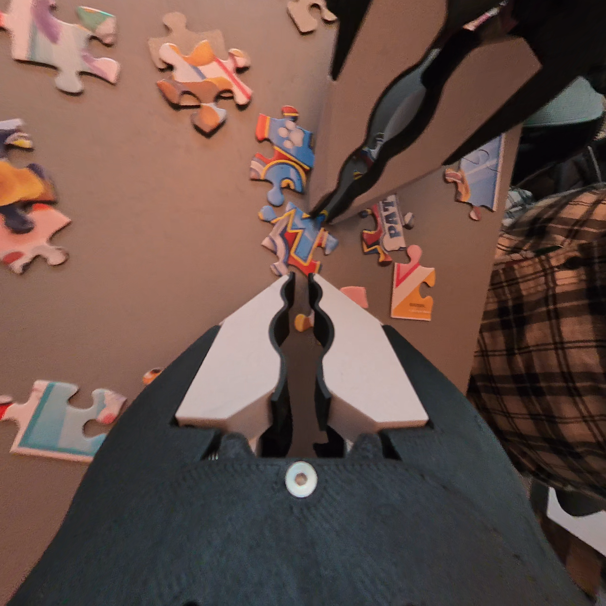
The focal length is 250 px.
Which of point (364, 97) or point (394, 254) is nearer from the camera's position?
point (364, 97)

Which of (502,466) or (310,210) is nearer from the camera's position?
(502,466)

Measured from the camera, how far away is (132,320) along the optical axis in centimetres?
13.1

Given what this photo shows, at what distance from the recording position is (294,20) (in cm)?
15.2

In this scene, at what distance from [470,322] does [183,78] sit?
0.794 feet

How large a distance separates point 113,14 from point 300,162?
112 mm

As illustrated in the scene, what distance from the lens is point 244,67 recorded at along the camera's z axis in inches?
5.70

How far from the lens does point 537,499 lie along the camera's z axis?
52.62 inches

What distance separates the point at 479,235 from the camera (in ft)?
0.649

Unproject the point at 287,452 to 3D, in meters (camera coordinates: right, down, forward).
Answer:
(-0.009, 0.091, 0.156)

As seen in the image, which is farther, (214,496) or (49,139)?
(49,139)

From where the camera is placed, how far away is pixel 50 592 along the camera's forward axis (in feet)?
0.129

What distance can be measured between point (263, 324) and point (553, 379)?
0.305 m

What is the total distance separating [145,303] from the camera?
0.132 meters

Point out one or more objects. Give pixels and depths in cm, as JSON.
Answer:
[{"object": "plaid sleeve", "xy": [541, 327], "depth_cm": 24.8}, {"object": "grey table", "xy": [147, 262], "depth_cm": 13.2}]

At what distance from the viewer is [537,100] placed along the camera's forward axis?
97mm

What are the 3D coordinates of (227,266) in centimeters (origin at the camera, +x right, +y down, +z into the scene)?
(-4.3, -2.1, 14.4)

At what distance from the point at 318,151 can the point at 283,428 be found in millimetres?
153
